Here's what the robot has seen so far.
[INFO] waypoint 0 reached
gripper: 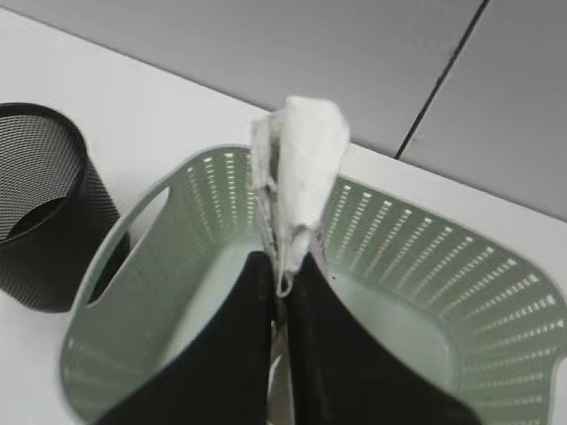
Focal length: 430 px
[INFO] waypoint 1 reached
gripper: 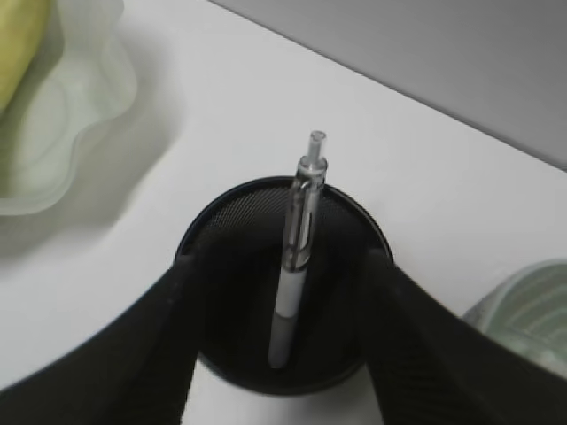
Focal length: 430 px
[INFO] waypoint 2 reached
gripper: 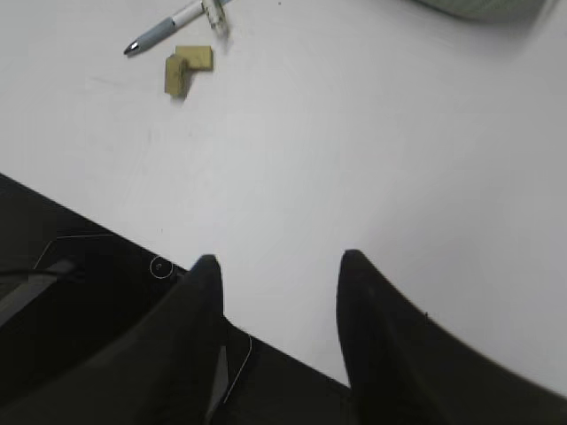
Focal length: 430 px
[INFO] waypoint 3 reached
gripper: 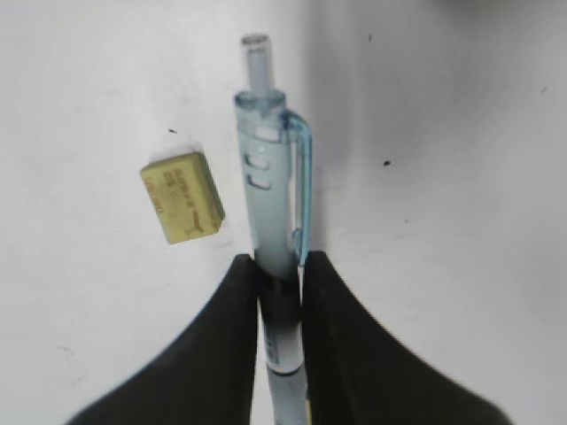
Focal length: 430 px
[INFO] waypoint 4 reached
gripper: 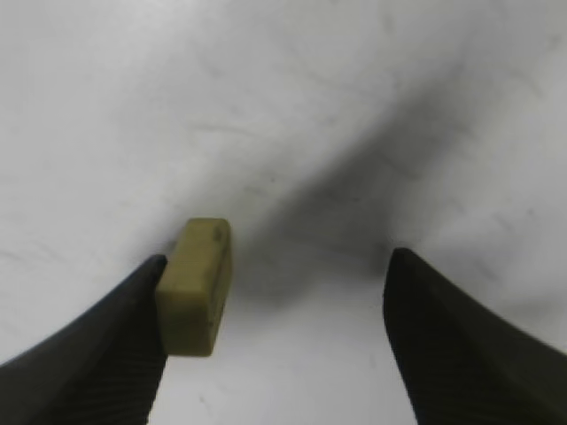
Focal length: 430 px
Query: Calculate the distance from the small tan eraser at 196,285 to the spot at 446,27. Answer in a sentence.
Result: The distance separating the small tan eraser at 196,285 and the spot at 446,27 is roughly 8.0 centimeters.
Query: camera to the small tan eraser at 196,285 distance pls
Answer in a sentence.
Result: The small tan eraser at 196,285 has a depth from the camera of 9.9 centimeters.
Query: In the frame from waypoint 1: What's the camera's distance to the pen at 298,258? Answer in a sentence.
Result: The estimated depth of the pen at 298,258 from the camera is 15.6 centimeters.
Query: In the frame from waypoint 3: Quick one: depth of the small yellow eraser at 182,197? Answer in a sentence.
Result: The small yellow eraser at 182,197 lies at roughly 17.0 centimeters from the camera.
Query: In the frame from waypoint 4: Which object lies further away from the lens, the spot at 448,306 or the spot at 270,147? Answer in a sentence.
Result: Of the spot at 448,306 and the spot at 270,147, the more distant from the viewpoint is the spot at 270,147.
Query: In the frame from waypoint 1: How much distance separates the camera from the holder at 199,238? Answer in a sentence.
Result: The holder at 199,238 lies at roughly 17.7 centimeters from the camera.
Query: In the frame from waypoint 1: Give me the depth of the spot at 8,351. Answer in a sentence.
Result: From the lens, the spot at 8,351 is about 24.1 centimeters away.
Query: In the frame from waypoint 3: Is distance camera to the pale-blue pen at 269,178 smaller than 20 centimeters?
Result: Yes.
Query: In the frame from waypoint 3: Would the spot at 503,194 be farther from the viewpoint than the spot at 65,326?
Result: No.
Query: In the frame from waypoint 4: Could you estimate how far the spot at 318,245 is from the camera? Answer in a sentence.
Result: The estimated depth of the spot at 318,245 from the camera is 12.7 centimeters.
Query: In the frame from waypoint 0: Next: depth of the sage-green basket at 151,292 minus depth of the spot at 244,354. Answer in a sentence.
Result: Behind the spot at 244,354, at a greater camera distance, sits the sage-green basket at 151,292, by 16.2 centimeters.
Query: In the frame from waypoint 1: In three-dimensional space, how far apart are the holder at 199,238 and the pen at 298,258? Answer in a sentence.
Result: The 3D distance between the holder at 199,238 and the pen at 298,258 comes to 4.5 centimeters.
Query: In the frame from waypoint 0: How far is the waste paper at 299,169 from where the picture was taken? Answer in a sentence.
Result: Along the camera's viewing axis, the waste paper at 299,169 is 10.5 centimeters out.
